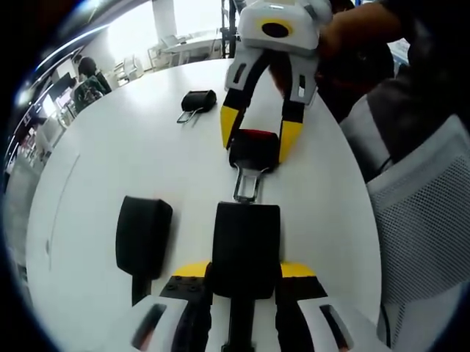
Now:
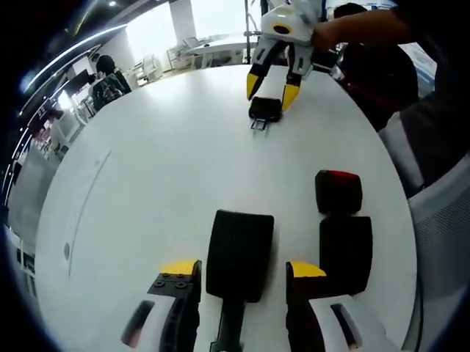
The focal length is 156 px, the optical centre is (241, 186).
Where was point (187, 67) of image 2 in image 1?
[166, 66]
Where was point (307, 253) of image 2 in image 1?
[206, 236]
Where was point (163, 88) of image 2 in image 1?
[128, 90]
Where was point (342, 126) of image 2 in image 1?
hidden
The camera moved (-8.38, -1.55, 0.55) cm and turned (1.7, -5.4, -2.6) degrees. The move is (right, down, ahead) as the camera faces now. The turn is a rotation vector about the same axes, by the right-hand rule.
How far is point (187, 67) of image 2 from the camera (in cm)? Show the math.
In image 1: (166, 66)
Lens distortion: too large to triangulate
Estimated depth: about 237.3 cm
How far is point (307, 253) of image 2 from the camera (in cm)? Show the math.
In image 1: (206, 236)
Lens distortion: too large to triangulate
Estimated depth: about 12.9 cm
